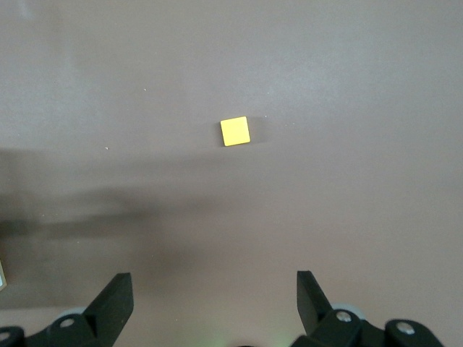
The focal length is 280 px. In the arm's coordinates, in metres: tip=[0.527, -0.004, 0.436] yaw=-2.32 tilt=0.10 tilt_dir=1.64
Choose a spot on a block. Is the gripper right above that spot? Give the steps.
Block: pixel (235, 131)
Where the gripper would land: (240, 163)
Gap right in the picture ≈ -0.008 m
Gap up in the picture ≈ 0.069 m
Picture right, in the arm's axes = (cos(yaw), sin(yaw)) = (cos(-2.32), sin(-2.32)) = (-0.681, -0.732)
Picture up, in the arm's axes = (-sin(yaw), cos(yaw)) = (0.732, -0.681)
Move = gap right × picture right + gap up × picture up = -0.008 × (-0.681, -0.732) + 0.069 × (0.732, -0.681) = (0.056, -0.041) m
Goal = tip + move = (0.527, -0.004) + (0.056, -0.041) = (0.583, -0.045) m
Length of the move = √(0.056² + (-0.041)²) = 0.069 m
Lined up (within 0.02 m)? 0.069 ≥ 0.02, so no
